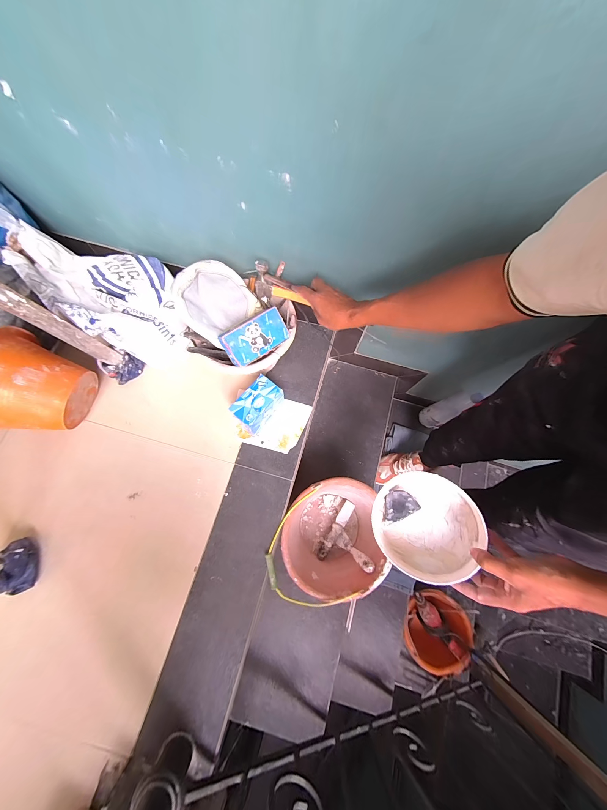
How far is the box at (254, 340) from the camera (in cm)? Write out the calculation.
Edge pixels: (226, 355), (284, 322)
Actual span ≈ 15.2 cm
Span in pixels = √((284 − 226)² + (355 − 322)²) = 67 px
Focal length ≈ 260 px
Depth = focal length × actual span / span in pixels = 260 × 15.2 / 67 = 59.0 cm
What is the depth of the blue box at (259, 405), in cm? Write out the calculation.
Edge pixels: (277, 385), (240, 423)
Actual span ≈ 14.2 cm
Span in pixels = √((277 − 240)² + (423 − 385)²) = 53 px
Depth = focal length × actual span / span in pixels = 260 × 14.2 / 53 = 69.7 cm
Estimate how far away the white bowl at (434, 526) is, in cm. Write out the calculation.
Edge pixels: (372, 529), (487, 529)
Actual span ≈ 21.6 cm
Span in pixels = 487 − 372 = 115 px
Depth = focal length × actual span / span in pixels = 260 × 21.6 / 115 = 48.8 cm
